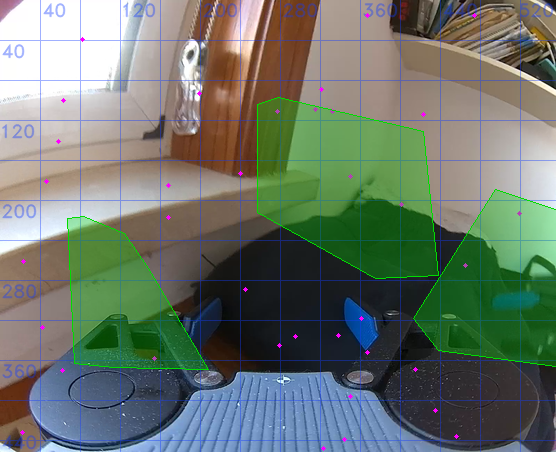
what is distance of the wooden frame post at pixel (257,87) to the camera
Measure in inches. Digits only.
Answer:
7.7
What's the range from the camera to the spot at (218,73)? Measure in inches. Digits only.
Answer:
7.9
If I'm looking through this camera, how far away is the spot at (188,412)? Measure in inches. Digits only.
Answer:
1.8
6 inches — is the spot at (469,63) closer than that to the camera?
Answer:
no
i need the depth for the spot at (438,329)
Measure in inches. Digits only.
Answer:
3.2
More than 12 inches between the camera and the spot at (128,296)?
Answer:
no
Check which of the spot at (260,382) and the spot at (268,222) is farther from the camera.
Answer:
spot at (268,222)
